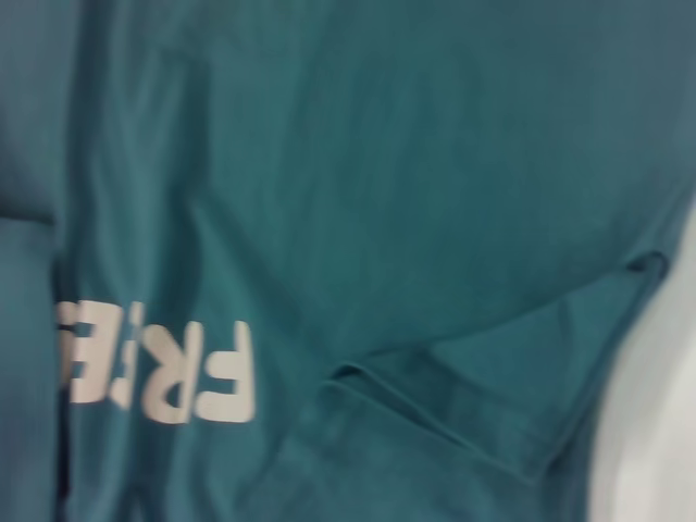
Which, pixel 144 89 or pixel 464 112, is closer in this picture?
pixel 464 112

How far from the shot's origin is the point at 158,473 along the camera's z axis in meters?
0.325

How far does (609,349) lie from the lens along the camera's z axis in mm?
226

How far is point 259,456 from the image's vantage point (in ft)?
0.971

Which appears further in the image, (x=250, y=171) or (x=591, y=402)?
(x=250, y=171)

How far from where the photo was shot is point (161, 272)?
33.2cm

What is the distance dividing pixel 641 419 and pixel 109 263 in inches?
10.95

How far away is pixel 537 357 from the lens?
0.779 ft

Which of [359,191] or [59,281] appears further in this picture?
[59,281]

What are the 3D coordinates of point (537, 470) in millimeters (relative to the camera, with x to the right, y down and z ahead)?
(65, 73, 234)

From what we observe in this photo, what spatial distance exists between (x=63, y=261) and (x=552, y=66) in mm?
280

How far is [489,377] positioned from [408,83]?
128mm

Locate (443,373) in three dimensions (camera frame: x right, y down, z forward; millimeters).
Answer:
(34, 43, 255)

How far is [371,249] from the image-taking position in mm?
281

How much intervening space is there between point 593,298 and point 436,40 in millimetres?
126

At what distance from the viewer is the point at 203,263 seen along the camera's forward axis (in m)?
0.327

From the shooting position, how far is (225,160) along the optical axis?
1.081ft

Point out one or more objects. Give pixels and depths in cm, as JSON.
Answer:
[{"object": "lettering", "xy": [164, 371], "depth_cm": 33.0}]
